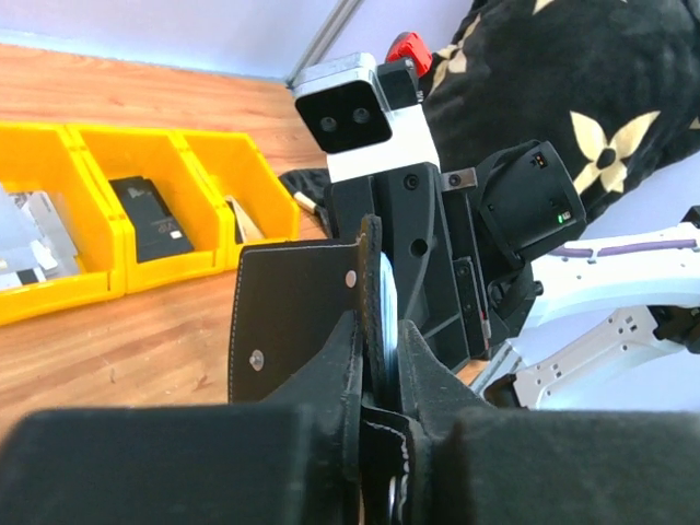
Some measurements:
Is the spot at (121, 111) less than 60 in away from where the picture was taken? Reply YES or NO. YES
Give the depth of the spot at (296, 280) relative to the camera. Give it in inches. About 6.0 in
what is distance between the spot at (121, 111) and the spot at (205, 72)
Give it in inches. About 9.1 in
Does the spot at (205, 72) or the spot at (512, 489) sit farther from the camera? The spot at (205, 72)
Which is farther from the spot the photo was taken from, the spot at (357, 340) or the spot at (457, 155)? The spot at (457, 155)
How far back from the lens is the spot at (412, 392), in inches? About 3.5 in
